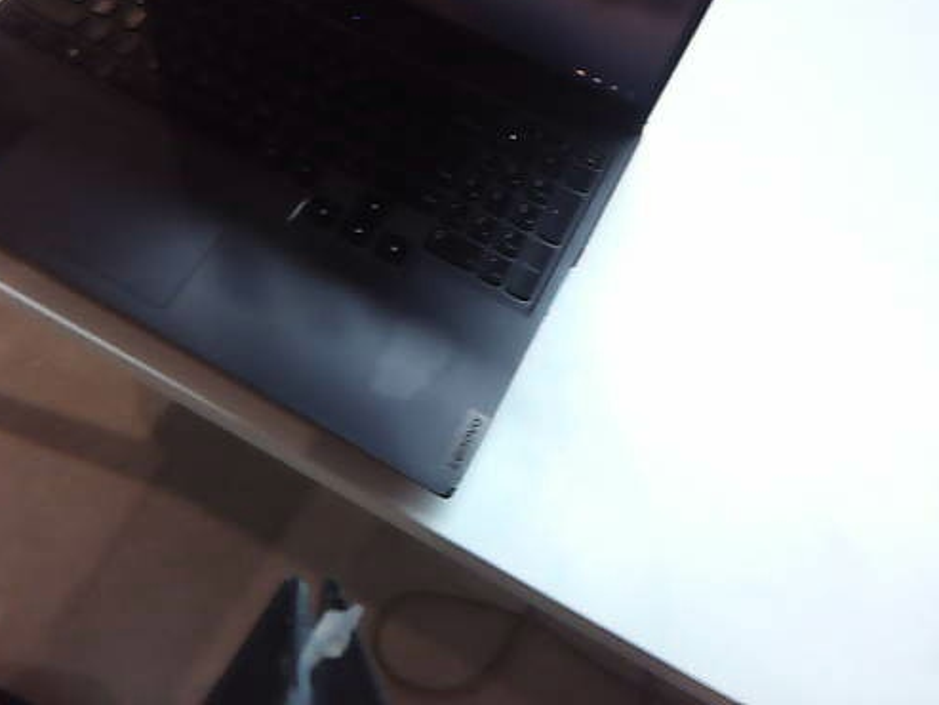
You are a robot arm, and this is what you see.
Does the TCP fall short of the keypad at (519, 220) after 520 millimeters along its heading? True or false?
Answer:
false
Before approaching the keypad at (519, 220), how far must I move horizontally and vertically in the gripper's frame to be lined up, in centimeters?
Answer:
right by 7 centimeters, down by 14 centimeters
